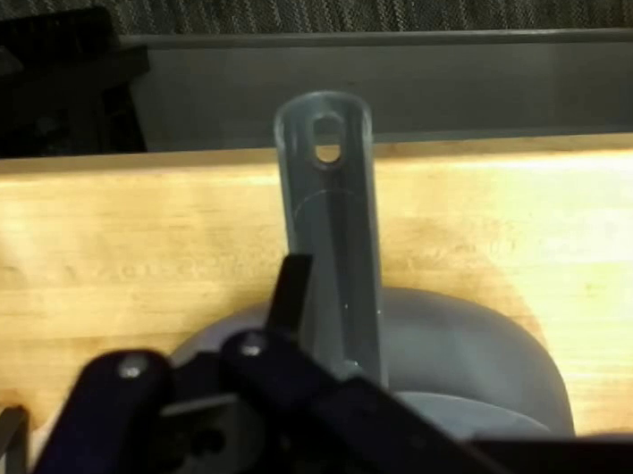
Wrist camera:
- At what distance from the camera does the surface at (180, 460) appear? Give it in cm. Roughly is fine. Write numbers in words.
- eleven centimetres
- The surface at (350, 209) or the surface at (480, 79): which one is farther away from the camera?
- the surface at (480, 79)
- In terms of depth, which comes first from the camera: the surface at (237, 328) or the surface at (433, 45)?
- the surface at (237, 328)
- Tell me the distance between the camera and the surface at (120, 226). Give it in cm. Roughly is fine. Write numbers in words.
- thirty-one centimetres
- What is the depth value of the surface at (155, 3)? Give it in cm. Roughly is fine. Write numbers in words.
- one hundred twenty-three centimetres
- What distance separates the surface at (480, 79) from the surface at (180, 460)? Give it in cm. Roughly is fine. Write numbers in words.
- one hundred twenty centimetres
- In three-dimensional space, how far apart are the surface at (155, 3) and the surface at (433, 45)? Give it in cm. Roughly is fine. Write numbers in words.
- fifty-two centimetres
